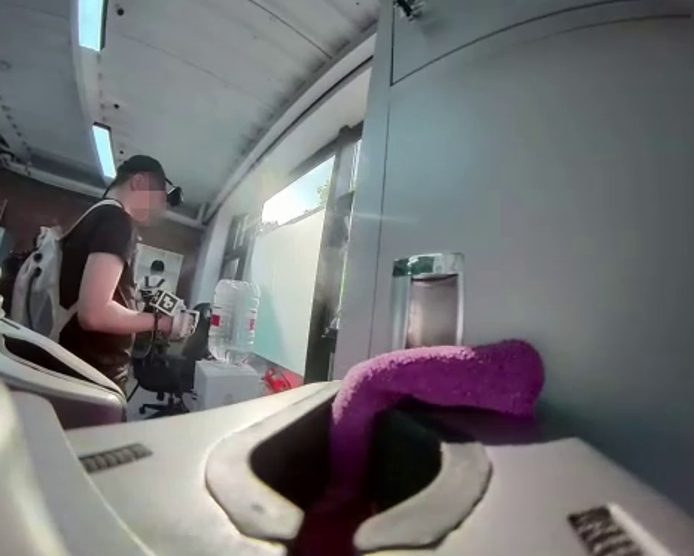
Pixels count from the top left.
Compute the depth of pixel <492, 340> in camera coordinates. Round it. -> 8 cm
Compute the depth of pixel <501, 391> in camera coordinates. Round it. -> 7 cm
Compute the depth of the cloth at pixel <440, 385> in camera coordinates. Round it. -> 7 cm
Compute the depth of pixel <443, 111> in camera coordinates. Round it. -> 12 cm
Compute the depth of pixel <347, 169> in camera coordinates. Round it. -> 149 cm
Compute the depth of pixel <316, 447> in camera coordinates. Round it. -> 8 cm
